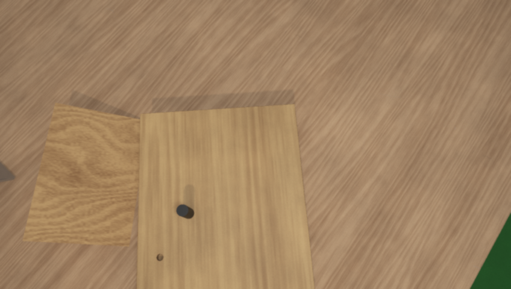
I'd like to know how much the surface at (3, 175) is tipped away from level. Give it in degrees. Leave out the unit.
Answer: 64
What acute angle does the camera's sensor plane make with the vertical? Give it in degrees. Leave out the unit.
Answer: 74
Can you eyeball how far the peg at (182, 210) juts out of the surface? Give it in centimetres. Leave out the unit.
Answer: 3.0
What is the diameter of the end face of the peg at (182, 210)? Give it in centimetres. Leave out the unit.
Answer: 1.0
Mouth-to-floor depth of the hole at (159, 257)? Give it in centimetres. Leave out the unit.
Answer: 0.6
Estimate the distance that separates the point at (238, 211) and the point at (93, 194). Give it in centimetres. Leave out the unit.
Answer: 15.0
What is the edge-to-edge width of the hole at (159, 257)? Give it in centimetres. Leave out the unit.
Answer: 0.6
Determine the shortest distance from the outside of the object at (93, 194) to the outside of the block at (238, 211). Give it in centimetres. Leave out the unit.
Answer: 0.6
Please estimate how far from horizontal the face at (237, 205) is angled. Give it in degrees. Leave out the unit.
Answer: 0
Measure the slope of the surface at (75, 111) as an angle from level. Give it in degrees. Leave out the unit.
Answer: 26
